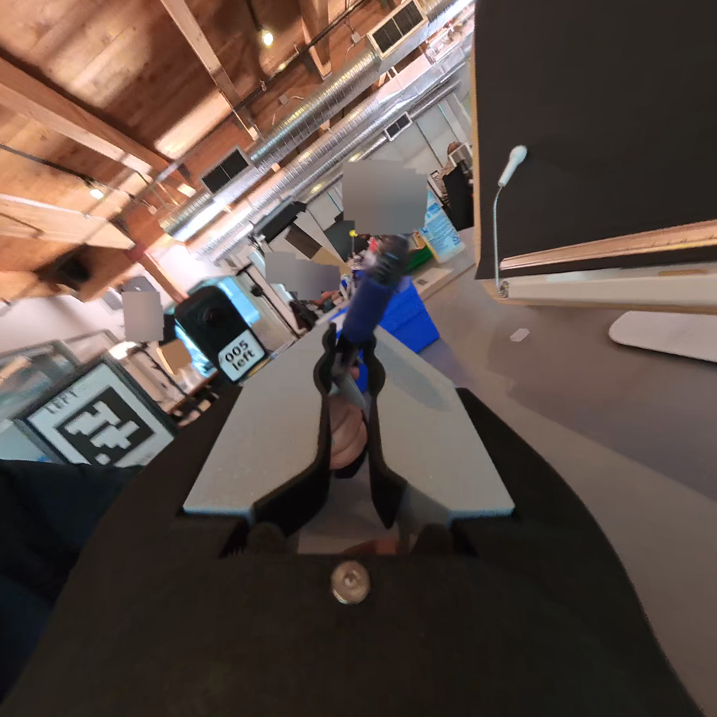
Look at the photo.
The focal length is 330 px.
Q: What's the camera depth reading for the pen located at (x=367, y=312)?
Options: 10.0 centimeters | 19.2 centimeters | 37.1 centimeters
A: 10.0 centimeters
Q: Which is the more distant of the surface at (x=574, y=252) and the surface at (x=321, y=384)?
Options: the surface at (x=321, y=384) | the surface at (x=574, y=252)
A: the surface at (x=574, y=252)
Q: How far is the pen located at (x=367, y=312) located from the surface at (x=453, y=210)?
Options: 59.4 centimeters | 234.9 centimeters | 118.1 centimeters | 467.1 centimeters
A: 234.9 centimeters
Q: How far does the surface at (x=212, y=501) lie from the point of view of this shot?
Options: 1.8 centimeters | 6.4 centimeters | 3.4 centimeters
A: 6.4 centimeters
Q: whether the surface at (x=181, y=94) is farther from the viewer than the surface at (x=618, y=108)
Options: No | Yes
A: Yes
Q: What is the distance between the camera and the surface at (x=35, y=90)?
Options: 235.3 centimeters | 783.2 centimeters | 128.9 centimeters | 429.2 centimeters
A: 235.3 centimeters
